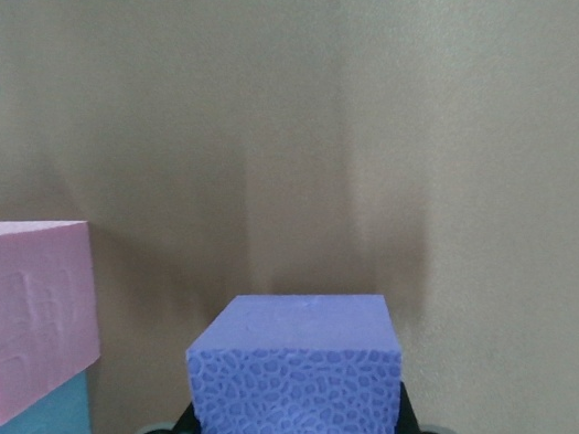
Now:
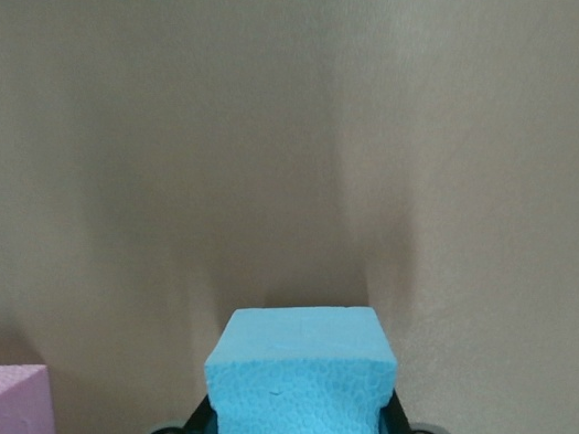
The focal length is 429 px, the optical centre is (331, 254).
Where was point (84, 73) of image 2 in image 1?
out of view
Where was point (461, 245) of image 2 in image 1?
[553, 83]
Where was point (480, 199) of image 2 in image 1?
[578, 27]
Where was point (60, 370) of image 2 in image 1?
[100, 227]
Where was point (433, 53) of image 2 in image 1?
out of view
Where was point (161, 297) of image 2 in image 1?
[214, 142]
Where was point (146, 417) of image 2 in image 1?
[193, 282]
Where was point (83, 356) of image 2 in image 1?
[126, 210]
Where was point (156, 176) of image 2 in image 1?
[211, 0]
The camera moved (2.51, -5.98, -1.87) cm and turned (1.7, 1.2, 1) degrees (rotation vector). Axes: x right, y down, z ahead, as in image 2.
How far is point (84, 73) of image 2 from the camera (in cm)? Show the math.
Match in image 1: out of view, so can't triangulate
Depth by eye ≈ 18.2 cm
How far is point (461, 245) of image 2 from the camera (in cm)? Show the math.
Match in image 1: (553, 83)
Lens distortion: small
With the camera's turn undone = (553, 83) rotated by (-1.7, -1.2, -1) degrees = (536, 96)
Shift in y = 96 - 245 = -149 px
Pixels from centre = 96 - 254 = -158 px
Depth = (focal length × move down - pixels from centre × move ahead) / shift = (429 × (-5.98) - (-158) × (-1.87)) / (-149) = (-2565.42 - 295.46) / (-149) = -2860.88 / (-149) = 19.2 cm
